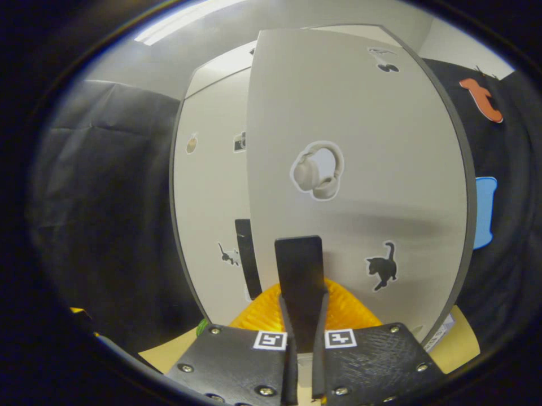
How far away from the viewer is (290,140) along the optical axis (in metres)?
0.191

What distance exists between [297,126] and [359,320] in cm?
20.8

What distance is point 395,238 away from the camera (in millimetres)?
146

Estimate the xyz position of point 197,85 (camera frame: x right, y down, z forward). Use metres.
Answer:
(-0.222, -0.358, 0.368)

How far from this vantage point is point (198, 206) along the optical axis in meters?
0.327

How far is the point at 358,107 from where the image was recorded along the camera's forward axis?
148mm

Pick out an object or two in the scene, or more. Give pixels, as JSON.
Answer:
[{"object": "headphone sticker", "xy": [317, 178]}, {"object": "black cat sticker", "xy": [382, 273]}]

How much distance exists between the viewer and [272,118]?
0.199 m

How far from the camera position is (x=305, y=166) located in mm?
185

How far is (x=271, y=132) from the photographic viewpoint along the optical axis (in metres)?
0.200

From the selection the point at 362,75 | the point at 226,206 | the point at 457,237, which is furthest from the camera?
the point at 226,206

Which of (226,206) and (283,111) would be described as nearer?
(283,111)

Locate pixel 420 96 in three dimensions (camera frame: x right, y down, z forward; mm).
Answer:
(148, -133, 110)

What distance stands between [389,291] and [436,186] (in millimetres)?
139

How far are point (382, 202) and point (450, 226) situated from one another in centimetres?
8.3

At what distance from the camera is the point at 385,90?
0.130 meters

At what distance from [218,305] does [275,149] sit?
36.5 cm

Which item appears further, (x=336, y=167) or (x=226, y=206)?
(x=226, y=206)
